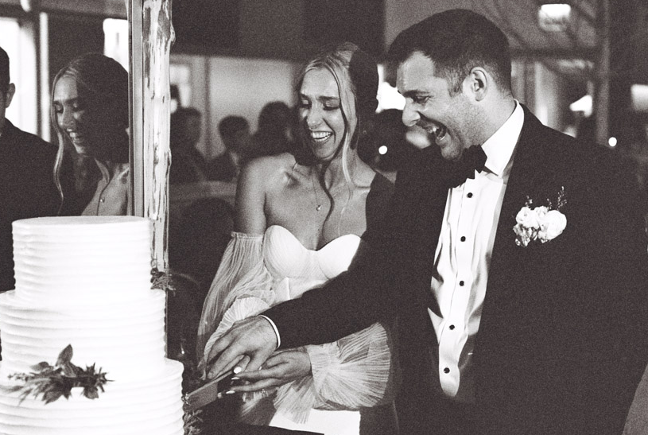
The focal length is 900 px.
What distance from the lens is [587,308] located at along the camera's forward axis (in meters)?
2.31

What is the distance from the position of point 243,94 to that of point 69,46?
59 cm

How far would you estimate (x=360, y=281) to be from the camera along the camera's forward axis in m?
2.80

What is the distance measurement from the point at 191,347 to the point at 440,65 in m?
1.31

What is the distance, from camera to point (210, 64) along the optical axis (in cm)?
304

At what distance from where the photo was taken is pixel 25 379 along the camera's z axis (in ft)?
5.09

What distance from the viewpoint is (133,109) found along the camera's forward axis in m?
2.79

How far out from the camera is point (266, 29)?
3.03 m

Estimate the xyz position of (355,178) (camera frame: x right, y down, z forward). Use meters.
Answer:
(0.10, -0.12, 2.81)

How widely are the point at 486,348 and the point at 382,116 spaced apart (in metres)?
0.84

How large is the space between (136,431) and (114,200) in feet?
4.81

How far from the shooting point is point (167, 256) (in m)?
2.86

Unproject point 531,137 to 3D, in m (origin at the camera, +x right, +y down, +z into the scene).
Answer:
(0.55, -0.21, 2.39)

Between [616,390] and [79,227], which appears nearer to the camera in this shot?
[79,227]

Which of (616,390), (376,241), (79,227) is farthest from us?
(376,241)

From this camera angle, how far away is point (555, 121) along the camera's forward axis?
9.21 feet

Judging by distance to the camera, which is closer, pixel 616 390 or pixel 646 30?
pixel 616 390

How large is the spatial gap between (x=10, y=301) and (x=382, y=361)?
58.6 inches

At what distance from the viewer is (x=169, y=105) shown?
9.42ft

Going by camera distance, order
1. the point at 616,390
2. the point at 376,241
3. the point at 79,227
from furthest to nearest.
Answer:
1. the point at 376,241
2. the point at 616,390
3. the point at 79,227

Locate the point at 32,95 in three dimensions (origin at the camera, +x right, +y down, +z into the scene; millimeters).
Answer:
(-934, -391, 2894)

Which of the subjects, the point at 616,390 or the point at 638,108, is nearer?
the point at 616,390

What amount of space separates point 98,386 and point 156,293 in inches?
8.0
